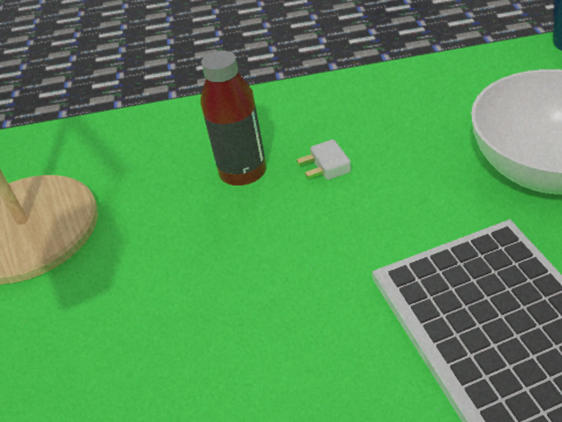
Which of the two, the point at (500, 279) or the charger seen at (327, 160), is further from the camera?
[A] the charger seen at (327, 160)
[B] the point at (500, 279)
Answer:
A
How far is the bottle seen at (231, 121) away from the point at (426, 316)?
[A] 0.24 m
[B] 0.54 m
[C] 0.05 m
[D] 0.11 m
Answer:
A
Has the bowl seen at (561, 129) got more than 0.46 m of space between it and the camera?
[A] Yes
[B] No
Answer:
A
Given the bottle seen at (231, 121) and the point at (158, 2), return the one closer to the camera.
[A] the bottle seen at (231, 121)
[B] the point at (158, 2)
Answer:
A
